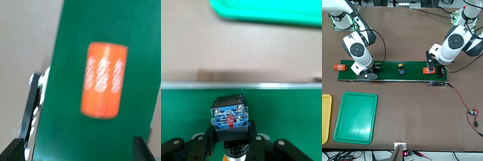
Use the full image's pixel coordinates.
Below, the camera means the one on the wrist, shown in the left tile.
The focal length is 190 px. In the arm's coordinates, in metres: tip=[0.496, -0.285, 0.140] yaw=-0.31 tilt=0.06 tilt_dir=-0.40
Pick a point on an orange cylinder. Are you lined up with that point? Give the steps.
Orange cylinder: at (103, 79)
Going straight down, the gripper lands at: (80, 113)
Error right in the image ≈ 0.029 m
Error up in the image ≈ 0.047 m
Image right, in the arm's axes = (cos(yaw), sin(yaw)) = (cos(-0.31), sin(-0.31)) = (0.952, -0.305)
Image up, in the arm's axes = (-sin(yaw), cos(yaw)) = (0.305, 0.952)
Move = error right * image right + error up * image up = 0.029 * (0.952, -0.305) + 0.047 * (0.305, 0.952) = (0.042, 0.036) m
New position = tip + move = (0.496, -0.285) + (0.042, 0.036) = (0.538, -0.249) m
Distance to move = sqrt(0.042^2 + 0.036^2) = 0.055 m
Lined up (within 0.02 m)? 0.055 >= 0.02, so no
